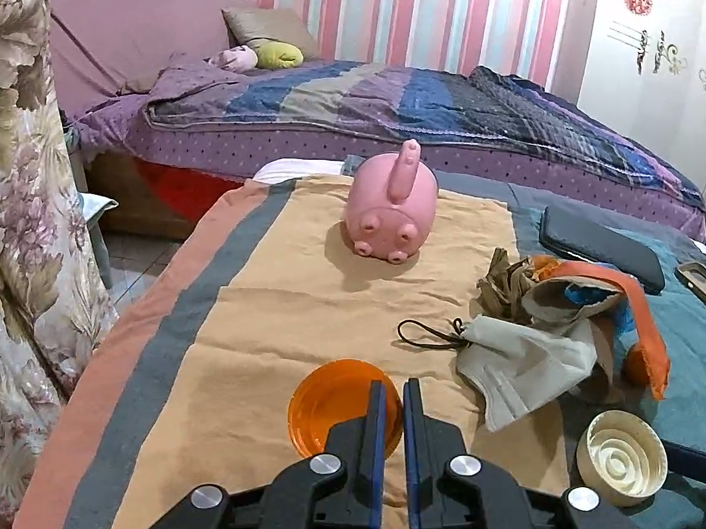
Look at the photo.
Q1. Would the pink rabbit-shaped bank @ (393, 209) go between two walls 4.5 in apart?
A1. Yes.

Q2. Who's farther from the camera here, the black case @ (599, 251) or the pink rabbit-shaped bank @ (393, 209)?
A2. The black case.

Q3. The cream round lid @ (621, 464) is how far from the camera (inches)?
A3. 6.9 in.

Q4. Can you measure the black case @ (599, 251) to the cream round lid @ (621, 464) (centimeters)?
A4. 23.5 cm.

